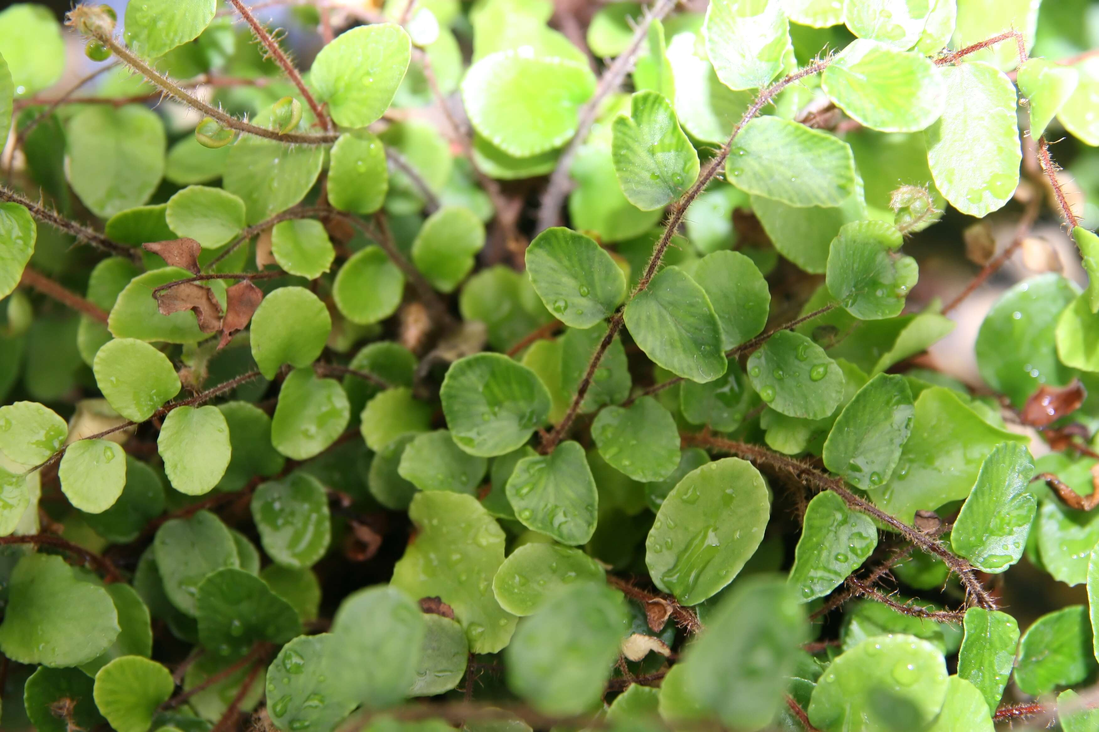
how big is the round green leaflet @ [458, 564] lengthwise 2.1 centimeters
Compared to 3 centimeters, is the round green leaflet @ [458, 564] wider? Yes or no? no
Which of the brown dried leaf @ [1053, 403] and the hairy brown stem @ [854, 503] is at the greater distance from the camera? the brown dried leaf
